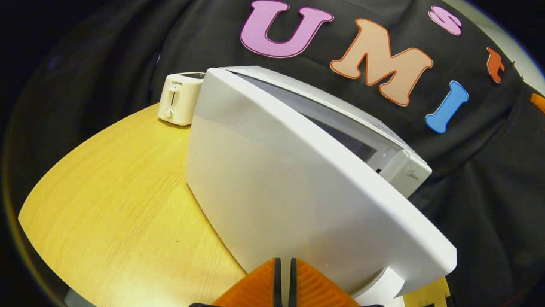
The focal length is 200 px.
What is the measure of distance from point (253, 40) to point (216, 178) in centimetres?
63.1

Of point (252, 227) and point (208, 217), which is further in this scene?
point (208, 217)

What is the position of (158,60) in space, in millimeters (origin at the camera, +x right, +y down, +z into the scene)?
(-499, -477, 625)

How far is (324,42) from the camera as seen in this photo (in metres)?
0.550

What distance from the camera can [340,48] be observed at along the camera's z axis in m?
0.546

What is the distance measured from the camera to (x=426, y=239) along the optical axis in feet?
0.240

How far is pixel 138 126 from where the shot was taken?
45.7 centimetres

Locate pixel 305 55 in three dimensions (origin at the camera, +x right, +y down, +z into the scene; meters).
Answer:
(0.105, -0.401, 0.591)

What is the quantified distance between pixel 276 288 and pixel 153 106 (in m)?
0.747

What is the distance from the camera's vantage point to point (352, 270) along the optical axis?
0.105 meters

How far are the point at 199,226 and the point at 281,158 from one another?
22.2 cm

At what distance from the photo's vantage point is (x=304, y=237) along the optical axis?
13.6 cm

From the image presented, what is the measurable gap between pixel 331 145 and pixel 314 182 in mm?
31

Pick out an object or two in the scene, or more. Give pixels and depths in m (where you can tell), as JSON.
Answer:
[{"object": "white handle", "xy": [383, 286], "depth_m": 0.077}, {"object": "yellow wooden table", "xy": [126, 224]}, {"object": "small cream plastic toaster", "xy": [177, 99], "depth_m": 0.477}]

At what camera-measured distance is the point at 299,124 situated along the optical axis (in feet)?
0.455

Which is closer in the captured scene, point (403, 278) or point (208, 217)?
point (403, 278)

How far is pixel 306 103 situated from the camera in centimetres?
26.4

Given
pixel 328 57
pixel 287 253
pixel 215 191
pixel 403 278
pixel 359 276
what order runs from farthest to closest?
1. pixel 328 57
2. pixel 215 191
3. pixel 287 253
4. pixel 359 276
5. pixel 403 278
